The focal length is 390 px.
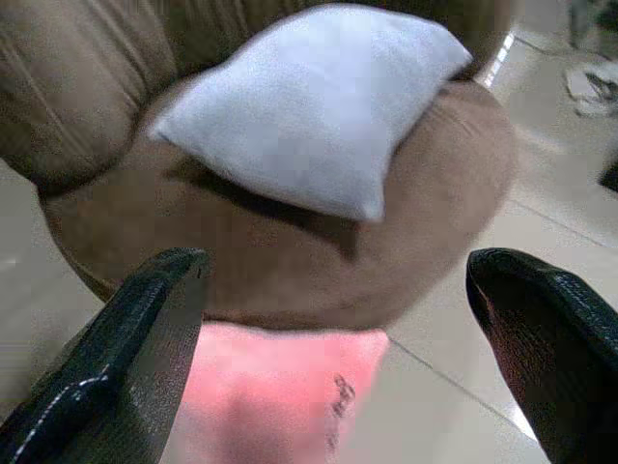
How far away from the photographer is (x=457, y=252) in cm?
57.9

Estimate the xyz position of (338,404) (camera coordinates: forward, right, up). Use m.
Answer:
(0.464, 0.037, -0.208)

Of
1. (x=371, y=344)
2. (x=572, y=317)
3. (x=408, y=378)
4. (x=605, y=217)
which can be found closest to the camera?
(x=572, y=317)

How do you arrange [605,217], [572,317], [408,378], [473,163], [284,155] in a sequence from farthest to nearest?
[605,217], [408,378], [473,163], [284,155], [572,317]

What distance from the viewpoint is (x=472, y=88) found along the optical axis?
0.73 meters

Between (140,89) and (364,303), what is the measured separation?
1.607ft

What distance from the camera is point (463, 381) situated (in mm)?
755

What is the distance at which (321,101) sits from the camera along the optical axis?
0.39 meters

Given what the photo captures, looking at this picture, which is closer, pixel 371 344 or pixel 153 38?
pixel 371 344

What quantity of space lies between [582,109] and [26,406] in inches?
63.28

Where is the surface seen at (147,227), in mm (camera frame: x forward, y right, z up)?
(501, -207, 3)

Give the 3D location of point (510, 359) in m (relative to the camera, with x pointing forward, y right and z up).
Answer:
(0.086, 0.045, -0.029)

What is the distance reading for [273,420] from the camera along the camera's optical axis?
1.502 ft

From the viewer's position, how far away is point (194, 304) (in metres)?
0.09

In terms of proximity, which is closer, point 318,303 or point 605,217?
point 318,303

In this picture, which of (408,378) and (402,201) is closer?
(402,201)

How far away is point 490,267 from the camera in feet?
0.30

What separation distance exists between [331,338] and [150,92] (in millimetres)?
506

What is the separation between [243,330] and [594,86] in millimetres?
1495

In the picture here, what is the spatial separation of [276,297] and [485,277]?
1.287 feet

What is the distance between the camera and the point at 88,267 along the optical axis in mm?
504

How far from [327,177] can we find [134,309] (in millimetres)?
321

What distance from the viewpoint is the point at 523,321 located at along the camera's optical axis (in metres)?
0.08
